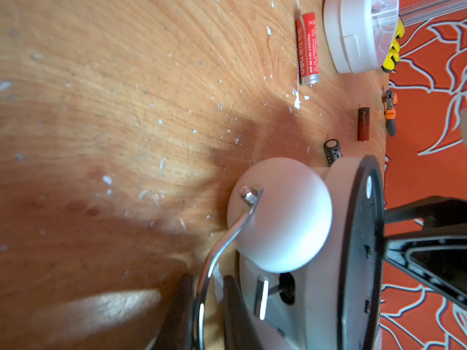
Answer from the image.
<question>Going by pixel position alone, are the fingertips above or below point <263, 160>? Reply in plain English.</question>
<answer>The fingertips appear below point <263, 160> in the picture.</answer>
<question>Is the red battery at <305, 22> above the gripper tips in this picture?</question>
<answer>Yes.</answer>
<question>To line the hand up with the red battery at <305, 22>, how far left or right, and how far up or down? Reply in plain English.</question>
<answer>The alignment correction needed for the red battery at <305, 22> in the gripper's frame is 7.2 cm right and 10.5 cm up.</answer>
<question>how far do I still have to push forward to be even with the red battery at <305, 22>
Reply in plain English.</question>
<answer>Along the gripper's pointing direction, the red battery at <305, 22> lies ahead of the fingertips by 12.8 cm.</answer>
